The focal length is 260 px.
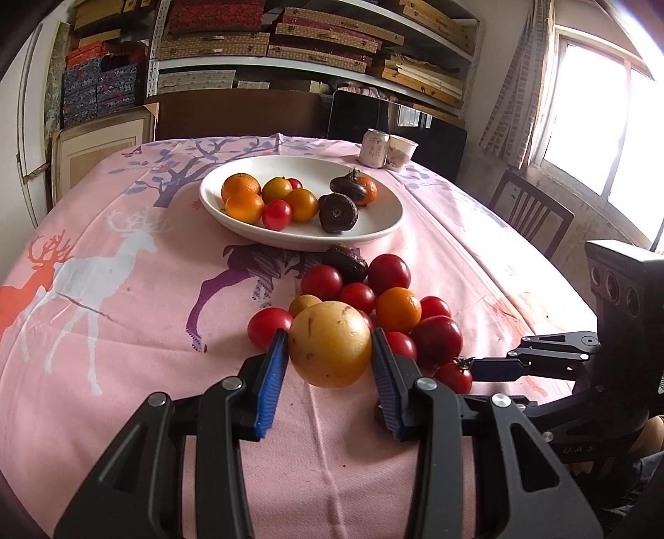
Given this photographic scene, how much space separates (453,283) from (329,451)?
222 millimetres

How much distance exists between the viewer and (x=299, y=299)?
0.578 ft

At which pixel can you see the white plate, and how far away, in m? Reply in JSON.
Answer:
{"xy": [374, 224], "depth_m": 0.312}

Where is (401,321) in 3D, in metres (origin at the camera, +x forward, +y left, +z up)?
(0.176, -0.053, -0.035)

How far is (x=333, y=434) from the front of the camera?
0.13 m

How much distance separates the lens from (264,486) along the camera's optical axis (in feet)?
0.30

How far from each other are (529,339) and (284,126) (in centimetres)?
130.1

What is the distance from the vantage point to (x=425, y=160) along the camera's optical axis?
1393 millimetres

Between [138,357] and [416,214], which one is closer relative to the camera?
[138,357]

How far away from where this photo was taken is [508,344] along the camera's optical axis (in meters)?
0.20

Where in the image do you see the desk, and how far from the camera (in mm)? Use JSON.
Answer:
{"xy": [125, 290], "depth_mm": 166}

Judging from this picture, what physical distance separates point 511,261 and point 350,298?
1.080ft

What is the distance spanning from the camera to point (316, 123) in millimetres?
1153

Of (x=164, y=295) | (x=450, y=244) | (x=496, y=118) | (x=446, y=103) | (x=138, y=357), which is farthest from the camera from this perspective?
(x=446, y=103)

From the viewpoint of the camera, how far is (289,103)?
3.460ft

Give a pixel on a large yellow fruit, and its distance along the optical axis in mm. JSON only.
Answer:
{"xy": [331, 349], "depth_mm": 105}

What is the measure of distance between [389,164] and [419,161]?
984mm

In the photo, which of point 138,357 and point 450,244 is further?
point 450,244

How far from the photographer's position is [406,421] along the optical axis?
0.212 feet

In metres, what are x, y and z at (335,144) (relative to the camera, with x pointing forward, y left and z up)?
(0.676, -0.019, 0.373)
